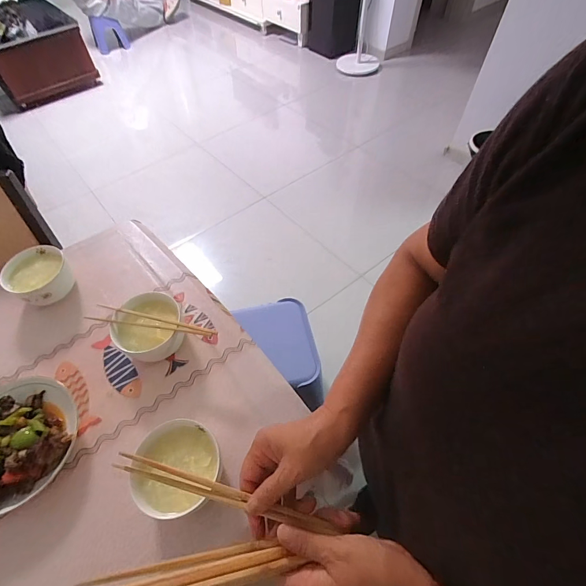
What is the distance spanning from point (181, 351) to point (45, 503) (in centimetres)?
29.6

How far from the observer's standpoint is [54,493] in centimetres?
46.2

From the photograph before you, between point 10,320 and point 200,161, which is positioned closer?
point 10,320

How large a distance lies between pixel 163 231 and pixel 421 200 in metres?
1.661

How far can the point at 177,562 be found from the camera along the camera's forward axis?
10.66 inches

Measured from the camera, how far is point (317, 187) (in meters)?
2.112

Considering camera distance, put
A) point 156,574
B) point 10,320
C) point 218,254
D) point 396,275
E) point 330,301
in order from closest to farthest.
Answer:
1. point 156,574
2. point 396,275
3. point 10,320
4. point 330,301
5. point 218,254

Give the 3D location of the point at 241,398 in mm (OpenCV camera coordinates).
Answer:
(-90, 183, 562)

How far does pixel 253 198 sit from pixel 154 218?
2.070 feet

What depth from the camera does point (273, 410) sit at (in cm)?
55.8

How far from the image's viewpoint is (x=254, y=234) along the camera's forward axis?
73.68 inches

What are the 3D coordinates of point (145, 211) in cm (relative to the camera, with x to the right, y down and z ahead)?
(-87.9, -48.2, 195.1)

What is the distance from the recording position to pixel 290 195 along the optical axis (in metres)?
2.022

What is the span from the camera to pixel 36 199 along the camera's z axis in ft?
6.730

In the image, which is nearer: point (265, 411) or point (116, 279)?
point (265, 411)

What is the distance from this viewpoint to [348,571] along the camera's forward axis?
0.822 feet

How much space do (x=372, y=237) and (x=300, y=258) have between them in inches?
32.78

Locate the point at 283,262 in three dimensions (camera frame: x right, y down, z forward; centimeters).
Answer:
(-5.0, -14.7, 161.8)

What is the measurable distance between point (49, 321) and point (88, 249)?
0.613ft

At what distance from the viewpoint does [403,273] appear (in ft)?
1.186

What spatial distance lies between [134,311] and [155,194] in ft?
5.337

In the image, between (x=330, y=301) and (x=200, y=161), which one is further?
(x=200, y=161)

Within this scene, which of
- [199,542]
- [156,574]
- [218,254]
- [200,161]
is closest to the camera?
[156,574]
